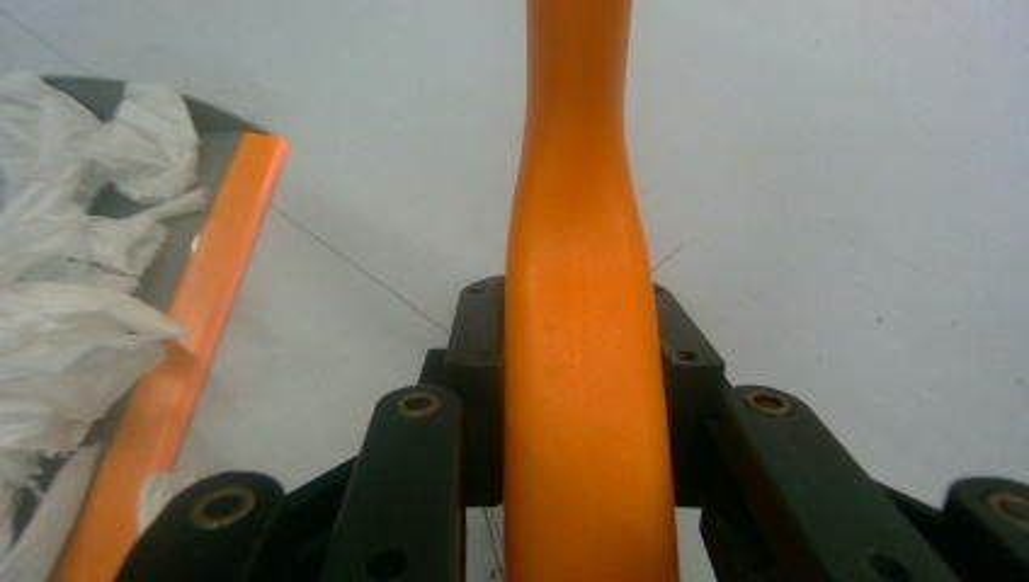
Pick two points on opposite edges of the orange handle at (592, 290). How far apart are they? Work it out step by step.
True span ≈ 2.3 cm
Edges: (508, 290), (651, 290)
Apparent span = 651 - 508 = 143 px
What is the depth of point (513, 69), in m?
0.231
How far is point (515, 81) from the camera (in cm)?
22.7
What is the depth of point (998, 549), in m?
0.053
